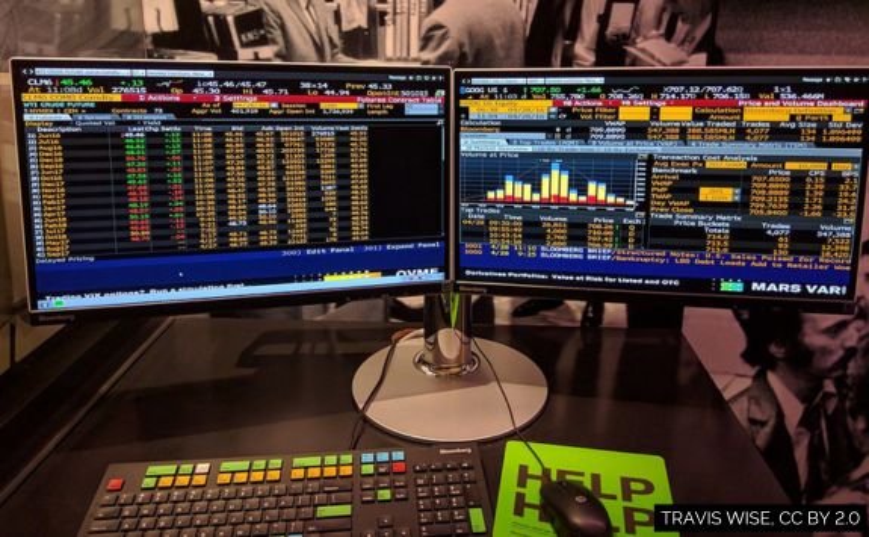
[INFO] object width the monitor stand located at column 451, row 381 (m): 0.23
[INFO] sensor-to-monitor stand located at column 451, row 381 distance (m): 1.21
